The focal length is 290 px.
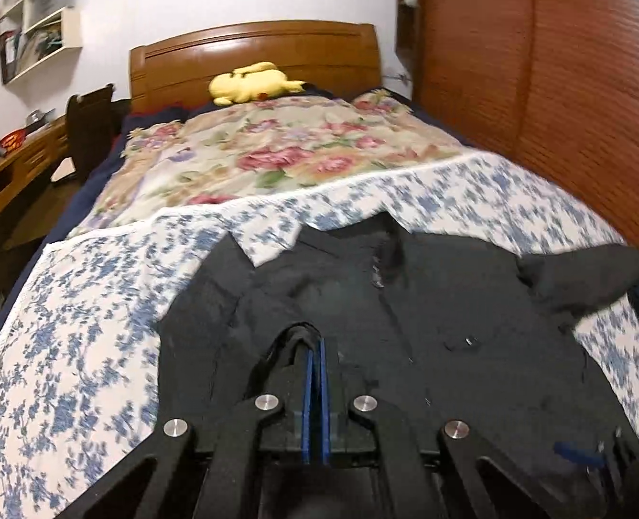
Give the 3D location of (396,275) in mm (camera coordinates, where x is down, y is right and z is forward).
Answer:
(20, 104, 386)

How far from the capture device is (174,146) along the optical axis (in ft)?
2.98

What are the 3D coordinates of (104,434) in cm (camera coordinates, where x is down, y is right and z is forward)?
(18.5, -23.3, 21.2)

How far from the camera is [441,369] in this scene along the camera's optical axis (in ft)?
0.90

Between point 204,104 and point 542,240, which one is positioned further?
point 204,104

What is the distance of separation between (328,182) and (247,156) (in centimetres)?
30.3

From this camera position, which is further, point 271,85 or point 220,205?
point 271,85

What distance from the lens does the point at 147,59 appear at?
106.8 cm

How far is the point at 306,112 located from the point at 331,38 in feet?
2.05

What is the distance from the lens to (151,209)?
1.882 feet

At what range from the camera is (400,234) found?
17.10 inches

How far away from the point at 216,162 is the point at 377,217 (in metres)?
0.53

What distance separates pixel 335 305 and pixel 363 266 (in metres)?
0.08

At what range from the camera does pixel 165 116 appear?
1.12 m

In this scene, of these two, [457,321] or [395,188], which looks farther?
[395,188]

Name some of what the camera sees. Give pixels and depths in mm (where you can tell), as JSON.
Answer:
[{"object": "slatted wooden wardrobe", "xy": [564, 119]}, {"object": "yellow plush toy", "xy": [249, 83], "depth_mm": 1173}, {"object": "wooden headboard", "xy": [254, 52], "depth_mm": 1212}, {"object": "rose-patterned quilt", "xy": [277, 153], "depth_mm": 807}]

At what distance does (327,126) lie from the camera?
3.307 feet

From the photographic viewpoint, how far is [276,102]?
1.19m
